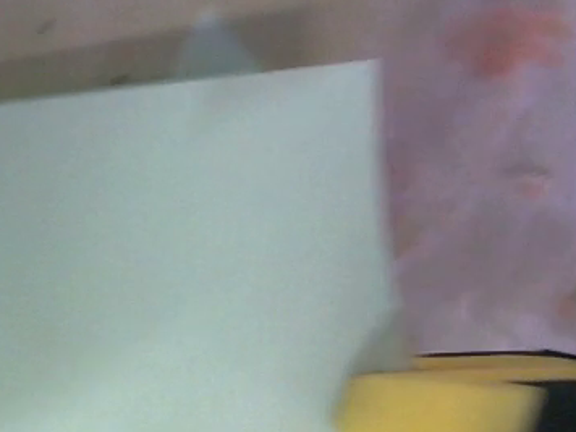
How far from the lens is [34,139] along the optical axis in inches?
3.87

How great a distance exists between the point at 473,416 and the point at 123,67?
98 mm

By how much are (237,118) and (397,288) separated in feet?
0.373

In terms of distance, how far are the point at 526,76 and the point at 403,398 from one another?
0.658 ft

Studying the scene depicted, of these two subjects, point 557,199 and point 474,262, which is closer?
point 474,262

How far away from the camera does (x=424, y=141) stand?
22.1 cm

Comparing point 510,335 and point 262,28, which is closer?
point 262,28

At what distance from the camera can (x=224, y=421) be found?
134 mm

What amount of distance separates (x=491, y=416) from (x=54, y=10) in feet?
0.367

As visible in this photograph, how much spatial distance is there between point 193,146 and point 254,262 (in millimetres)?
29

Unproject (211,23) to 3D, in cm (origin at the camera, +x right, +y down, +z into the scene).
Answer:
(-1.6, -3.8, 12.9)

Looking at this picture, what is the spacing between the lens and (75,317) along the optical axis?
0.107 meters

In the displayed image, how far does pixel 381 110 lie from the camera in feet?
0.631

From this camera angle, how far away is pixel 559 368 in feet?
0.520

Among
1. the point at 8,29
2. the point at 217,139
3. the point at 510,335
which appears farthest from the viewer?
the point at 510,335

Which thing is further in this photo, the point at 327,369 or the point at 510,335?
the point at 510,335

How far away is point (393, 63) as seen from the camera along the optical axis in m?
0.194

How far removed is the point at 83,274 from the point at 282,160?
5.3 centimetres

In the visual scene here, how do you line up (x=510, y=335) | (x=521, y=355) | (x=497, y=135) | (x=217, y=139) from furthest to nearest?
1. (x=510, y=335)
2. (x=497, y=135)
3. (x=521, y=355)
4. (x=217, y=139)

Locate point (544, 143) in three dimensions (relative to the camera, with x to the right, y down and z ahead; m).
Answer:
(0.128, -0.036, 0.340)

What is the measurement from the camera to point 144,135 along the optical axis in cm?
11.5

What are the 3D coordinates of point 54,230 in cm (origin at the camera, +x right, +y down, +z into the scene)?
(-3.9, 0.2, 10.2)

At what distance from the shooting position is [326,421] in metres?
0.151
